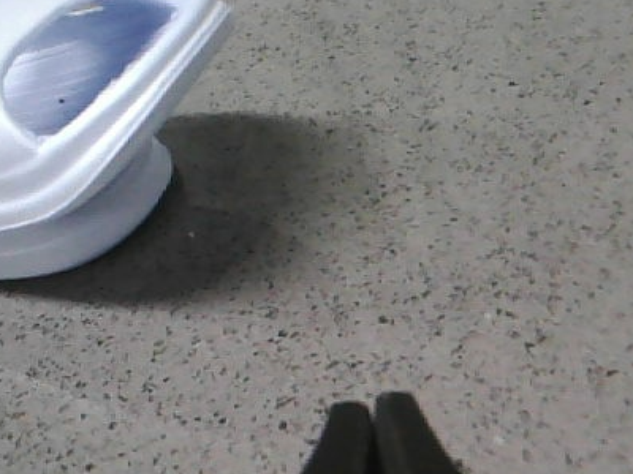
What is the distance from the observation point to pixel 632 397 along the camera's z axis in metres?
0.191

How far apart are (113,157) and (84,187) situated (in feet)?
0.041

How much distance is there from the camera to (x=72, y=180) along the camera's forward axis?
206 millimetres

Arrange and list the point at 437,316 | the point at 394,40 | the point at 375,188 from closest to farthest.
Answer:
the point at 437,316
the point at 375,188
the point at 394,40

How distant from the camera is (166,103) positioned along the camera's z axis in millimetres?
201

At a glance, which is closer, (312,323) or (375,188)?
(312,323)

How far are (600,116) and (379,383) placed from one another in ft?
0.421

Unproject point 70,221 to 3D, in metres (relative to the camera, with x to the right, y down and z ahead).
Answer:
(-0.081, -0.005, 0.266)

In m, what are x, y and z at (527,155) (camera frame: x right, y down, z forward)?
(0.073, -0.028, 0.265)

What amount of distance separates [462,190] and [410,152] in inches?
1.21

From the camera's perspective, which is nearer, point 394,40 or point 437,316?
point 437,316

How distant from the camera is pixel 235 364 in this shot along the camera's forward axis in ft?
0.779

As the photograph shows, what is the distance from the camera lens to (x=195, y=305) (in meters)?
0.260

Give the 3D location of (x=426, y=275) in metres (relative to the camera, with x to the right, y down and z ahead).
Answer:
(0.034, 0.012, 0.240)

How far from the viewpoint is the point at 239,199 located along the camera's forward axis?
0.292 meters

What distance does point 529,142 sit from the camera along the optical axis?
26.9cm

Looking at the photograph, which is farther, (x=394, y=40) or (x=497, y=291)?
(x=394, y=40)

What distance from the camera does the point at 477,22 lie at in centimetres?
33.2

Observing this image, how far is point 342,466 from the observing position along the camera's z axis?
0.299 feet

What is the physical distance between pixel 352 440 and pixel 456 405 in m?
0.114

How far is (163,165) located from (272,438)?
131 millimetres

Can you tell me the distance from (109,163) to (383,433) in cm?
12.6

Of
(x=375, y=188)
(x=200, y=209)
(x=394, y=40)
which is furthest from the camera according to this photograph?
(x=394, y=40)
